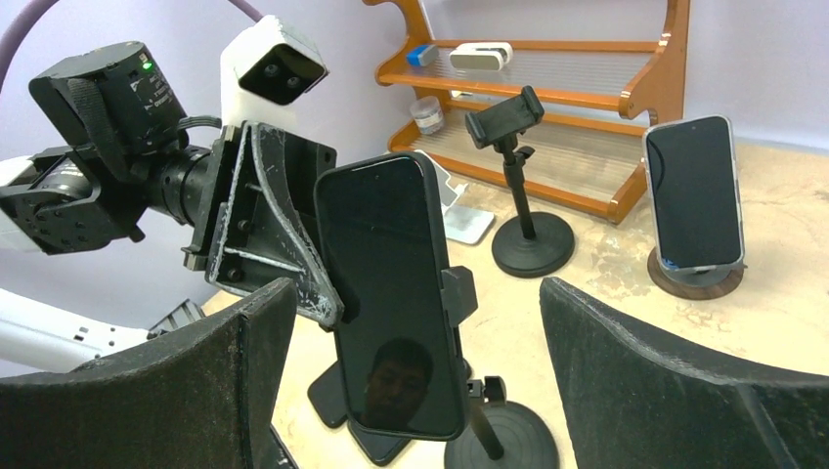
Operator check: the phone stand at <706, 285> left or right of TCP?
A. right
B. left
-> A. right
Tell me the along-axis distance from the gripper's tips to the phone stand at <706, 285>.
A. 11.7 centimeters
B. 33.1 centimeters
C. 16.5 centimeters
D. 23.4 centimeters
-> C. 16.5 centimeters
